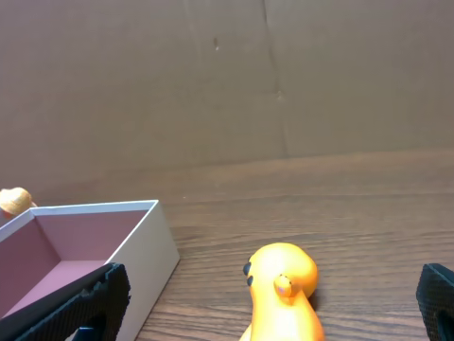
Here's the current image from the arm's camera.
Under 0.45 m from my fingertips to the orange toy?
Yes
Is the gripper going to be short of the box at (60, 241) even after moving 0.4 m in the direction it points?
No
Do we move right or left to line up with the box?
Left
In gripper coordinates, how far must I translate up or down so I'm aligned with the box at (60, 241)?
Down by 0.185 m
